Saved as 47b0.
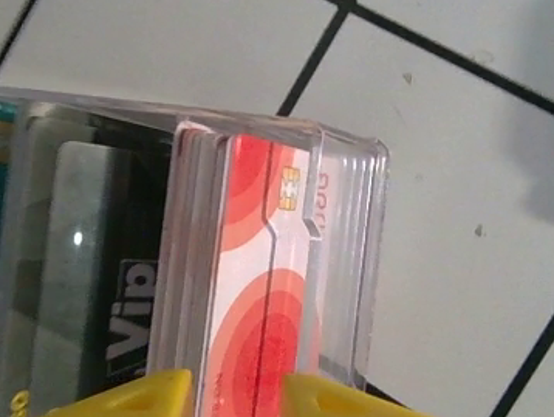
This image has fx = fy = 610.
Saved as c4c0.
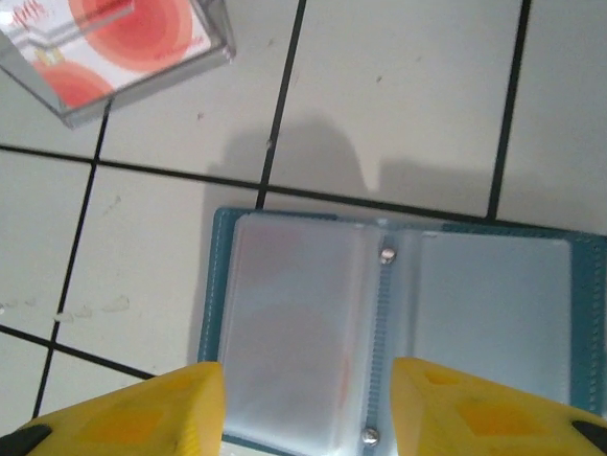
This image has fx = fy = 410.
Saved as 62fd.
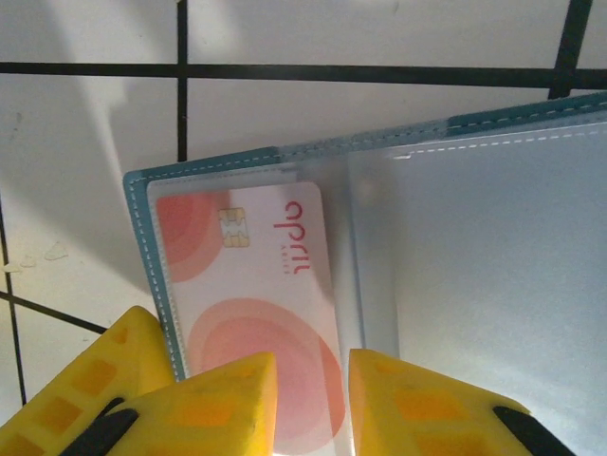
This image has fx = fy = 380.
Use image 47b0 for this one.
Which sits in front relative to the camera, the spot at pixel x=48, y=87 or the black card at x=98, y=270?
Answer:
The black card at x=98, y=270
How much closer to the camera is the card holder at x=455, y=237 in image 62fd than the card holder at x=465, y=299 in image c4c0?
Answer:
7.3 centimeters
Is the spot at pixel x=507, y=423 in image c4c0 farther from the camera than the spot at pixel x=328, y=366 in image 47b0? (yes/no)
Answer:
No
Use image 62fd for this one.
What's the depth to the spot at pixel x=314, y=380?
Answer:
Around 10.8 centimeters
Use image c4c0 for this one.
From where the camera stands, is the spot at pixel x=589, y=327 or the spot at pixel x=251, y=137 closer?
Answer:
The spot at pixel x=589, y=327
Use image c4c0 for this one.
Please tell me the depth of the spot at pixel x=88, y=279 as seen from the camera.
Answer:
Around 21.3 centimeters
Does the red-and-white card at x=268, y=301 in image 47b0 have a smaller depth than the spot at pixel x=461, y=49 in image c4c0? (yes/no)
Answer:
Yes
